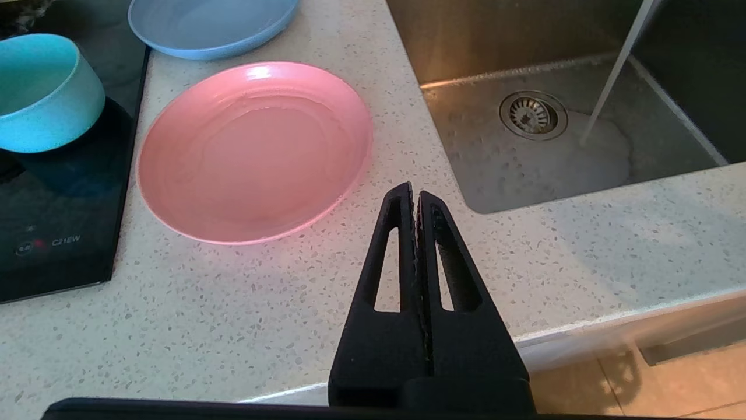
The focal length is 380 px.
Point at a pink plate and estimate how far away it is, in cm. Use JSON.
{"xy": [254, 150], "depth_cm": 36.9}
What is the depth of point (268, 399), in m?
0.24
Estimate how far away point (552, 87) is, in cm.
68.8
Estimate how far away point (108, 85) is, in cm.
42.0
